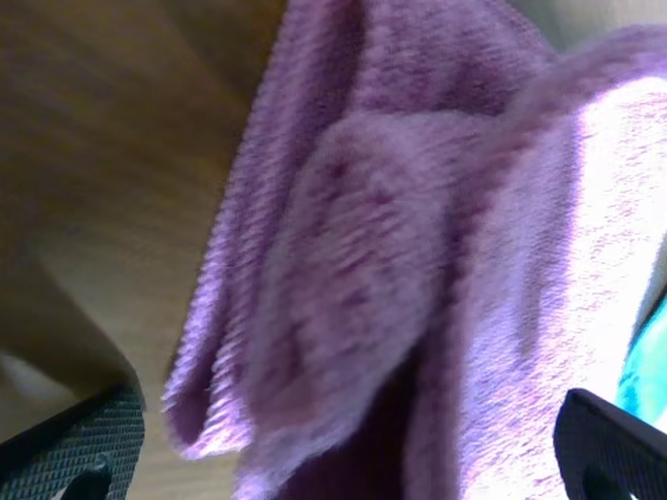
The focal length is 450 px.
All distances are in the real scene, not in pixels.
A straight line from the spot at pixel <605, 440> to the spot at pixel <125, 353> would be nine centimetres long.
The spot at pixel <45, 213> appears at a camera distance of seven centimetres.
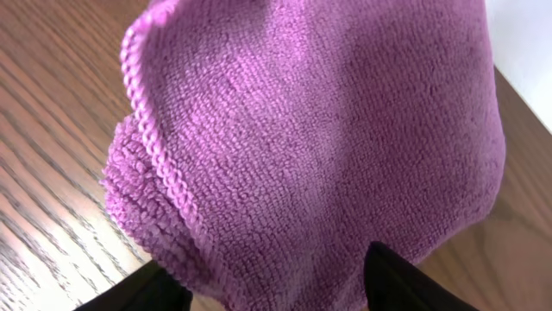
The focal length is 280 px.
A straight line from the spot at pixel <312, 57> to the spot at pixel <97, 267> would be eighteen centimetres long.
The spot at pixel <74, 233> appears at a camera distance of seventeen centimetres.
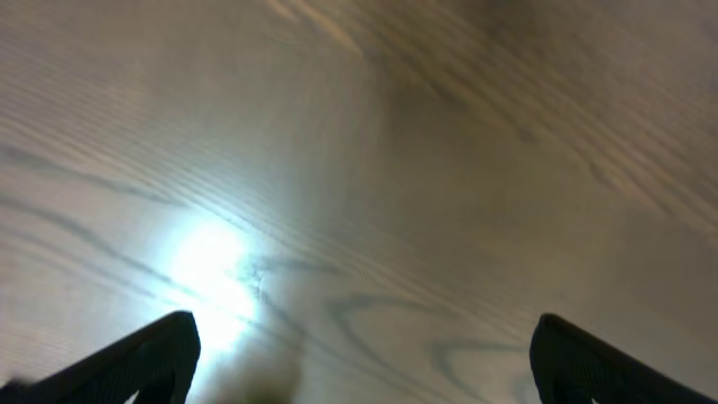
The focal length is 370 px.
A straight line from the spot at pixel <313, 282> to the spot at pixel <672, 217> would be thirty-seven centimetres long.
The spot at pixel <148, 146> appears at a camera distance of thirty centimetres.
